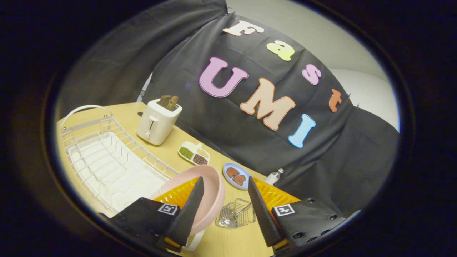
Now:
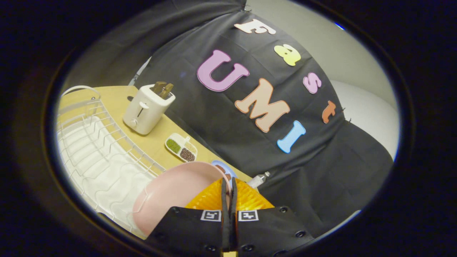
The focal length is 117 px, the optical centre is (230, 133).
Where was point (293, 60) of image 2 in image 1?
[288, 55]
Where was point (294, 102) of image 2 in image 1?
[297, 96]
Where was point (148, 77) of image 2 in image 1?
[153, 92]
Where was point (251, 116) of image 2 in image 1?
[258, 116]
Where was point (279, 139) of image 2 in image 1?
[289, 135]
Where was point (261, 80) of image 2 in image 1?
[261, 79]
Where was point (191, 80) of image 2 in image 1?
[195, 90]
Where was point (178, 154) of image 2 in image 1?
[191, 160]
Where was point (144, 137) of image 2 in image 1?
[158, 147]
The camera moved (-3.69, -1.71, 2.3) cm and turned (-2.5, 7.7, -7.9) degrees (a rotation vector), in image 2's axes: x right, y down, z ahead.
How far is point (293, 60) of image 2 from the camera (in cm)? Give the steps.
Same point in image 1: (288, 55)
Lens distortion: too large to triangulate
Estimated depth: about 70.4 cm
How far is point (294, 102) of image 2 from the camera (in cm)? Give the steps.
Same point in image 1: (297, 96)
Lens distortion: too large to triangulate
Estimated depth: about 80.6 cm
